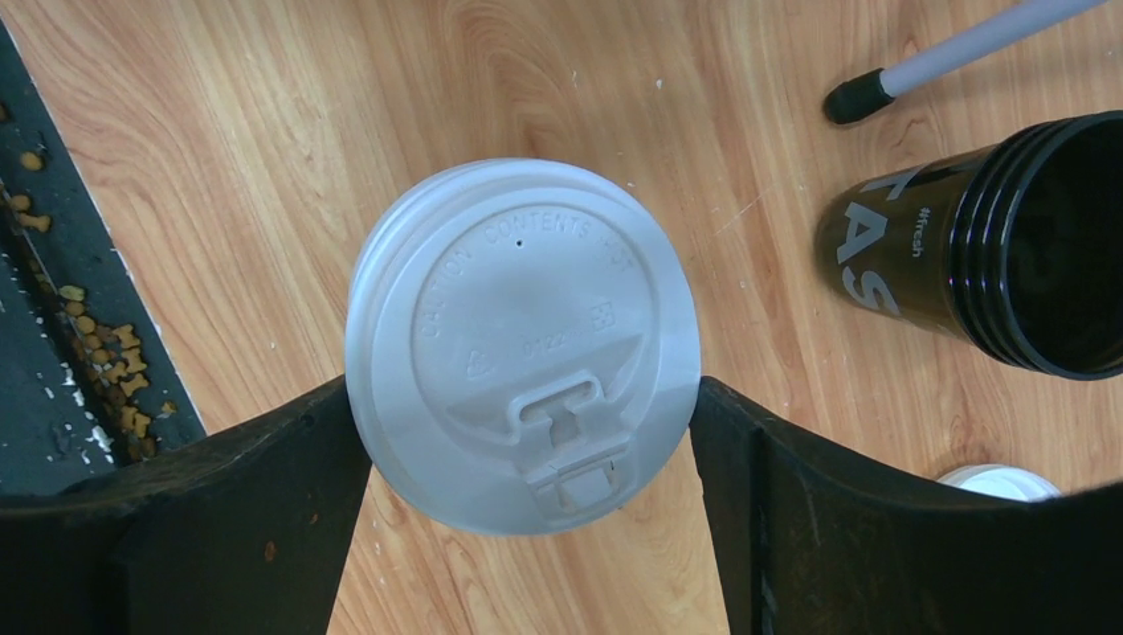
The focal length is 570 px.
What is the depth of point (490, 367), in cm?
12.1
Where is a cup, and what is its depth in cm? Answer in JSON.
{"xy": [968, 244], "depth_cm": 18.7}
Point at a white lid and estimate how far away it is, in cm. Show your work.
Pixel: (525, 353)
Edge pixels: (522, 159), (522, 533)
Span in the image = 533 - 159 = 374 px
Physical span ~ 8.1 cm
Distance = focal length * physical span / span in the image = 570 * 8.1 / 374 = 12.3 cm
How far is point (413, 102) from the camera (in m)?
0.237
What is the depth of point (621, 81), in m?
0.255
